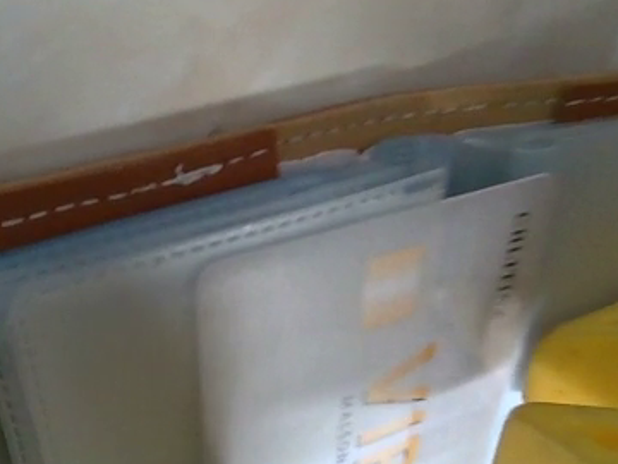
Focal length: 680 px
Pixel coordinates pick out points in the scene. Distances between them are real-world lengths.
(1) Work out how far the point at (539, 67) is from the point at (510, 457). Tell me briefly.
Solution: approx 58 mm
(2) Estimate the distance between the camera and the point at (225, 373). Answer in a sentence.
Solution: It's 85 mm away.
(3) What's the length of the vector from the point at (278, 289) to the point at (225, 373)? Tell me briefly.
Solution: Somewhere around 13 mm.
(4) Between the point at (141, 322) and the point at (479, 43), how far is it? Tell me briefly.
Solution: 62 mm or so.
